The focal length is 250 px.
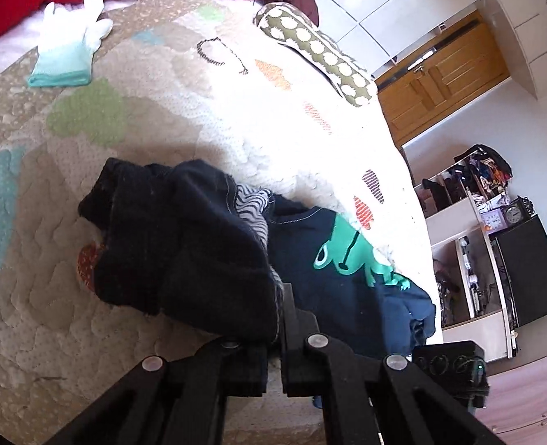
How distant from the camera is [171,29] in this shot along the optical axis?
0.976 feet

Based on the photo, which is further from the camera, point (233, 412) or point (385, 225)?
point (385, 225)

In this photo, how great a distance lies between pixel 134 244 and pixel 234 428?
0.533 ft

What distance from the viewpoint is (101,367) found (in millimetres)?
112

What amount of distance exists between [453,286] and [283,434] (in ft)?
6.181

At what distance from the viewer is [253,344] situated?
8.4cm

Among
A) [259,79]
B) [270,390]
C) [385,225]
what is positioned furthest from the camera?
[385,225]

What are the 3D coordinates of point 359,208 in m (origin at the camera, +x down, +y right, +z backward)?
(-0.024, 0.142, -0.400)

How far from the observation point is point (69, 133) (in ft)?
0.487

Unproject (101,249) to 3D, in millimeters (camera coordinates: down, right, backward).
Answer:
(18, -115, -141)

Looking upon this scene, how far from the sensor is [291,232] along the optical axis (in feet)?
0.769

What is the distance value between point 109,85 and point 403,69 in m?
3.008

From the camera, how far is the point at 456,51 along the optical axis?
1718mm

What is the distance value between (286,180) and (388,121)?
304.9 centimetres

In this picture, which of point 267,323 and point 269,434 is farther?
point 269,434

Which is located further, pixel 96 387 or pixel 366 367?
pixel 96 387

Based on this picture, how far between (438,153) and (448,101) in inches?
28.03

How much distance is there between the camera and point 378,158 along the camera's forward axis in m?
0.582

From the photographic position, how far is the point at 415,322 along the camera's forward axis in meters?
0.312

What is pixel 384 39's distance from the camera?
1556 millimetres

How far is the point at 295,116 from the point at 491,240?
2.019 m

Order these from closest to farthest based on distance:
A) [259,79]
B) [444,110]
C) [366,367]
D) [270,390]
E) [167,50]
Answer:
[366,367] < [270,390] < [167,50] < [259,79] < [444,110]

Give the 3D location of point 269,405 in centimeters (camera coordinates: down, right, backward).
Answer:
(15.4, -0.4, -17.3)
